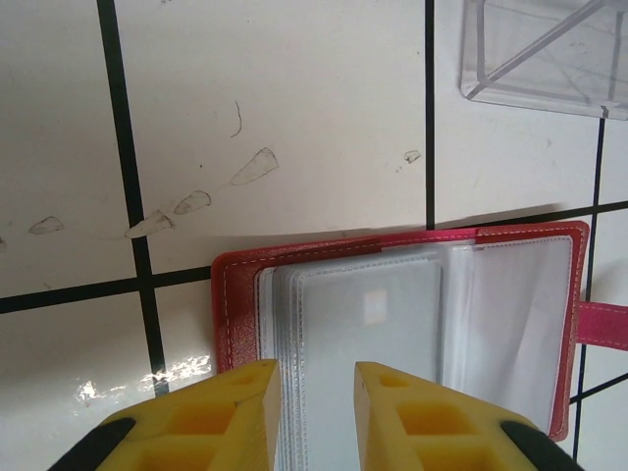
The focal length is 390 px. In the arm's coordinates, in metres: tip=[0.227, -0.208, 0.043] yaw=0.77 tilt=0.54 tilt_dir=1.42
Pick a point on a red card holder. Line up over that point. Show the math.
Red card holder: at (592, 323)
Where the gripper would land: (280, 340)
Offset right in the picture ≈ 0.153 m
Offset up in the picture ≈ -0.019 m, after correcting for the viewing angle (in raw pixels, the point is above the landing spot)
Picture right, in the arm's axes = (cos(yaw), sin(yaw)) = (cos(0.77), sin(0.77)) = (0.718, 0.696)
Picture up, in the arm's axes = (-sin(yaw), cos(yaw)) = (-0.696, 0.718)
Move = offset right · picture right + offset up · picture up = 0.153 · (0.718, 0.696) + (-0.019) · (-0.696, 0.718) = (0.123, 0.093) m
Target = tip + move = (0.227, -0.208) + (0.123, 0.093) = (0.350, -0.115) m
Length of the move = √(0.123² + 0.093²) = 0.154 m
Lined up already (within 0.02 m)? 0.154 ≥ 0.02, so no
